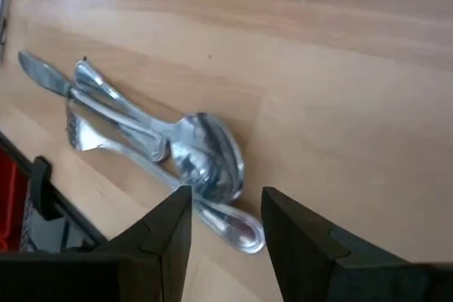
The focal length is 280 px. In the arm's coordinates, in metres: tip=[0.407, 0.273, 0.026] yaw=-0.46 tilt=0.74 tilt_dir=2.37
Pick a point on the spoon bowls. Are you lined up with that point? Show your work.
Spoon bowls: pixel (209, 163)
Where the gripper would land if lowered straight down: (264, 180)
Offset right in the picture ~ -0.024 m
Offset up in the picture ~ 0.007 m
Picture right, in the arm's axes = (cos(yaw), sin(yaw)) = (cos(-0.46), sin(-0.46)) = (0.896, -0.444)
Picture up, in the arm's axes = (-sin(yaw), cos(yaw)) = (0.444, 0.896)
Move = offset right * picture right + offset up * picture up = -0.024 * (0.896, -0.444) + 0.007 * (0.444, 0.896) = (-0.018, 0.017) m
Target = tip + move = (0.407, 0.273) + (-0.018, 0.017) = (0.389, 0.290) m
Length of the move = sqrt((-0.018)**2 + 0.017**2) = 0.025 m
Lined up (within 0.02 m)? 0.025 >= 0.02, so no
